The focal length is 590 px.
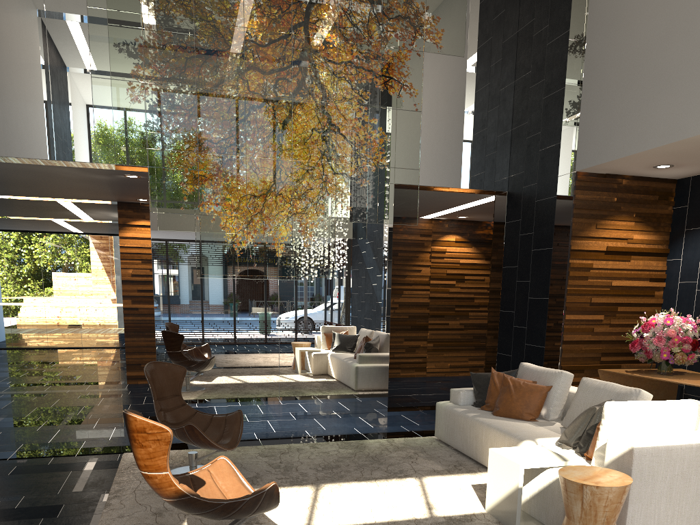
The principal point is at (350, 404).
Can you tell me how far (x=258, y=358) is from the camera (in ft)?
23.1

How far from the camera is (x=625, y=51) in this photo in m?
5.46

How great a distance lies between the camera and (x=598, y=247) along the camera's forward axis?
21.1ft

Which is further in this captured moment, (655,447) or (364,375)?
(364,375)

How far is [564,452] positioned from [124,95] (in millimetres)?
4884

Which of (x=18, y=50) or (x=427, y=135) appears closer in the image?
(x=18, y=50)

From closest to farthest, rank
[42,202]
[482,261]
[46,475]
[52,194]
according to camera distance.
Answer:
1. [46,475]
2. [52,194]
3. [42,202]
4. [482,261]

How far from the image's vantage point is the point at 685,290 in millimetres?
6474

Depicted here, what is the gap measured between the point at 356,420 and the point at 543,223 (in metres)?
3.14

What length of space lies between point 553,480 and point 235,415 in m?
2.58

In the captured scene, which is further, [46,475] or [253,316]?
[253,316]

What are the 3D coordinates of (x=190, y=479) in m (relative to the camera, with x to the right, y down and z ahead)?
(-0.92, 0.43, 3.39)

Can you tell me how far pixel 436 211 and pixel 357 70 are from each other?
383 centimetres

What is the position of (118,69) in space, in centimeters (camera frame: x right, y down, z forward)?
(-208, -300, 529)

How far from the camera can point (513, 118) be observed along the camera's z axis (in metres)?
7.30

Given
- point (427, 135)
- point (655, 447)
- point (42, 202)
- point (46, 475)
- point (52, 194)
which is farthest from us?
point (42, 202)

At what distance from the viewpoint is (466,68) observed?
278 inches

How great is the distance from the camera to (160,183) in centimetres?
555

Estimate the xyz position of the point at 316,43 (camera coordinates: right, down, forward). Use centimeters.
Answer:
(-32, -349, 570)

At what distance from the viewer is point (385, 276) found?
7.26 m

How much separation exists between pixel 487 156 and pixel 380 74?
2.01 meters

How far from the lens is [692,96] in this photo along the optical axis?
4772mm

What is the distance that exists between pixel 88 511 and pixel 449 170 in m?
5.67
